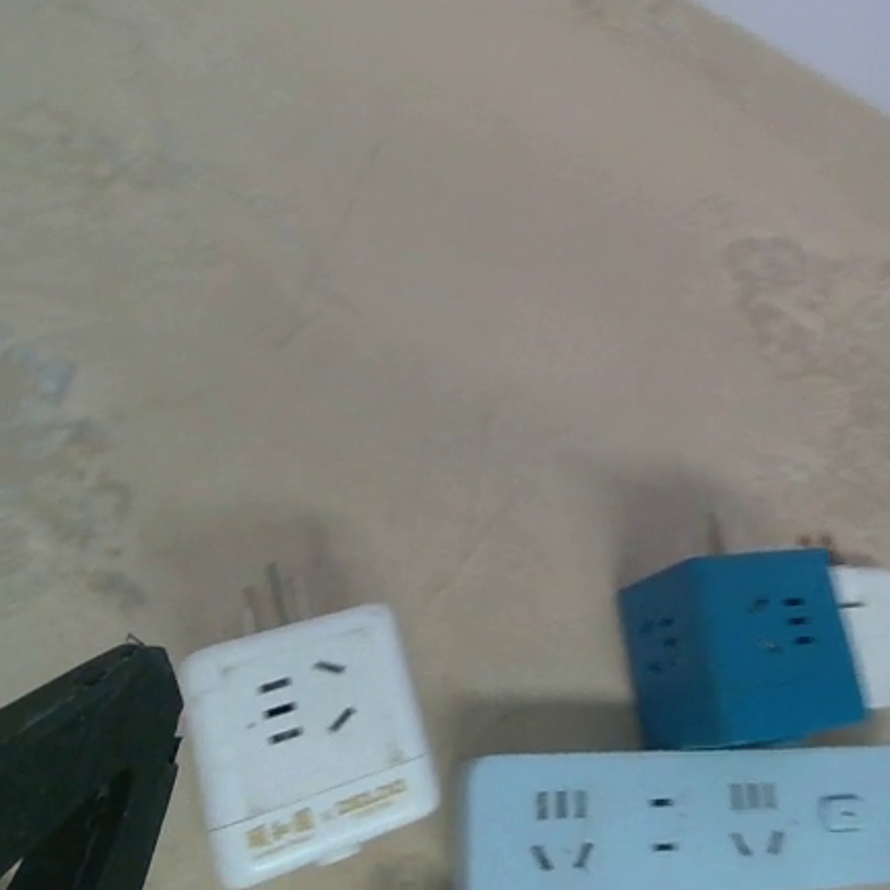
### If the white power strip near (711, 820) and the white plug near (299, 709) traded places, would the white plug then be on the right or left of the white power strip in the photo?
right

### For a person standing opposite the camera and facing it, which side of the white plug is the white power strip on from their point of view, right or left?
left

